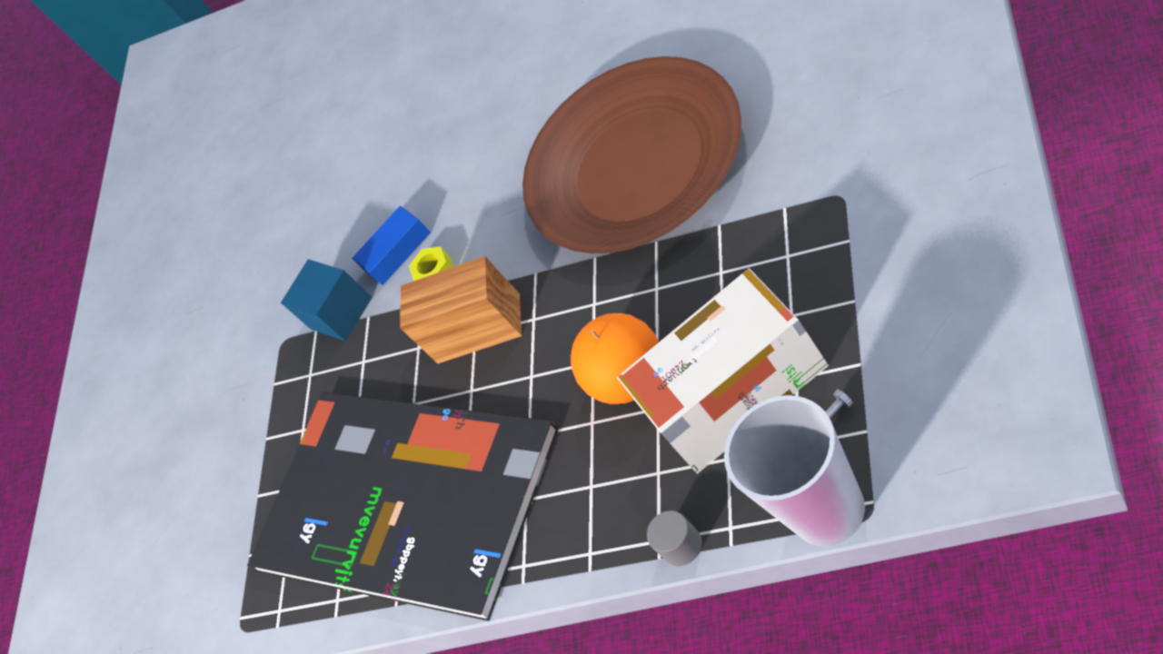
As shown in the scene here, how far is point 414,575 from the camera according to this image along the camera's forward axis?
1154 mm

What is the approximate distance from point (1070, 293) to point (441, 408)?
0.481 metres

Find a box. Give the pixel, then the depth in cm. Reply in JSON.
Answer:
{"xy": [721, 368], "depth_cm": 105.9}

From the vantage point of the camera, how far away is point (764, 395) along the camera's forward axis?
1.087 metres

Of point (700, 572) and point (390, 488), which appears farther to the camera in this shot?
point (390, 488)

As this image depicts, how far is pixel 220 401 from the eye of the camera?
1.360m

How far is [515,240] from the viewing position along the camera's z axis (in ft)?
4.268

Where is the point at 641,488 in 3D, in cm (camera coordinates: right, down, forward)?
(4.3, 11.6, 112.1)

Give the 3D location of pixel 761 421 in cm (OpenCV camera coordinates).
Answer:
(11.6, 6.1, 100.2)

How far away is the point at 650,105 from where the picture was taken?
1303 millimetres

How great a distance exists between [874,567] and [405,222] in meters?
0.728

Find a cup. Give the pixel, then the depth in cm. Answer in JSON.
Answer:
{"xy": [788, 461], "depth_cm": 103.4}

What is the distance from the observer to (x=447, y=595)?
44.57 inches

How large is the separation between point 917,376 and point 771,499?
0.176 metres

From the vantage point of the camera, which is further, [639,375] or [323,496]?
[323,496]

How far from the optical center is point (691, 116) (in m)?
1.276

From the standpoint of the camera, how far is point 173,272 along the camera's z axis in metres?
1.477

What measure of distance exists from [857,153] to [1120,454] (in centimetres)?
68.3
